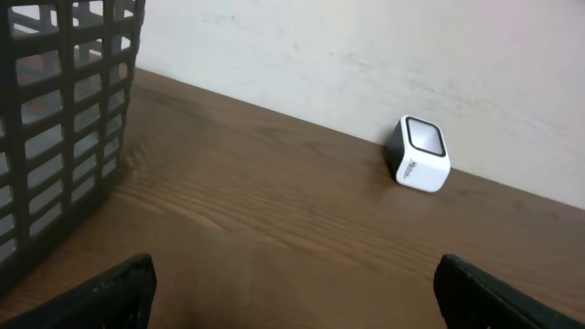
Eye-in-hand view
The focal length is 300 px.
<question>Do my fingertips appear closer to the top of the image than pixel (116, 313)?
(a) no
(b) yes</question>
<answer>(b) yes</answer>
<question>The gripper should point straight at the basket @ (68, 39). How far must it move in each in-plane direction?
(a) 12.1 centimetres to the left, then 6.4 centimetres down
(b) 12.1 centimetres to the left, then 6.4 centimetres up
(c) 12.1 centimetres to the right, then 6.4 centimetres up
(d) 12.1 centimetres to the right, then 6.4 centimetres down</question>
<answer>(b) 12.1 centimetres to the left, then 6.4 centimetres up</answer>
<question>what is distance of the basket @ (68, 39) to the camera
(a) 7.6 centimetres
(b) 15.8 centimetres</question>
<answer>(b) 15.8 centimetres</answer>
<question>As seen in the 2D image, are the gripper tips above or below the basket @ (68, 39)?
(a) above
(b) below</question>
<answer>(b) below</answer>
